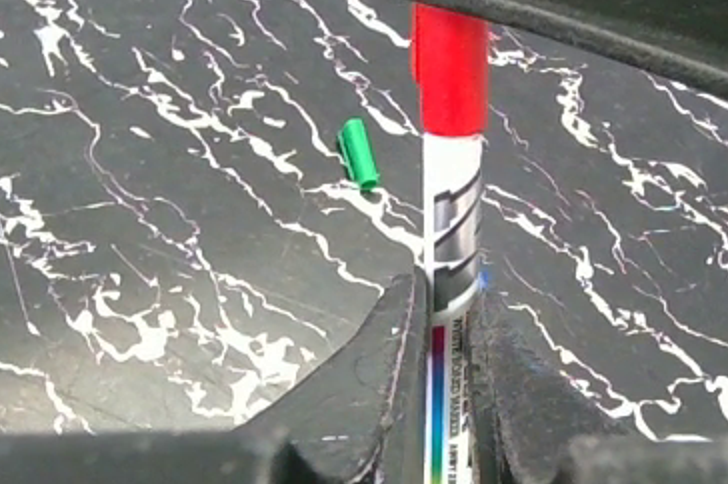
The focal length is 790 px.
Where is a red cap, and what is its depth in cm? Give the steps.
Position in the image: (453, 41)
Edges: (413, 71), (489, 71)
Apparent span = 489 - 413 = 76 px
Physical span ≈ 1.2 cm
Depth = focal length * physical span / apparent span = 790 * 1.2 / 76 = 12.5 cm
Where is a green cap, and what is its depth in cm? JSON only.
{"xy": [355, 141], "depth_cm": 42.5}
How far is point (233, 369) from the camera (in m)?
0.343
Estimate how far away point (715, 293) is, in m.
0.452
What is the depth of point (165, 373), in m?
0.333
